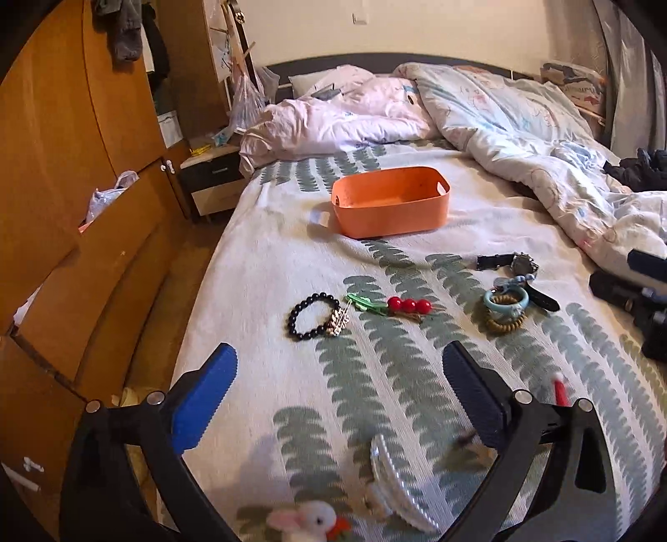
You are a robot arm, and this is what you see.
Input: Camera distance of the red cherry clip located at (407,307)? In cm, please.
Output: 30.1 centimetres
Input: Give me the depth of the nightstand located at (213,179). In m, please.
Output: 1.287 metres
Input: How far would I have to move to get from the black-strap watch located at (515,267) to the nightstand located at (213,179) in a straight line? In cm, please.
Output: 146.3 centimetres
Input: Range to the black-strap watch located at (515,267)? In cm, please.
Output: 31.1 centimetres
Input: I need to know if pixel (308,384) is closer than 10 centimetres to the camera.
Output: no
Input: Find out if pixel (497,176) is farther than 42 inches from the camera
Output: no
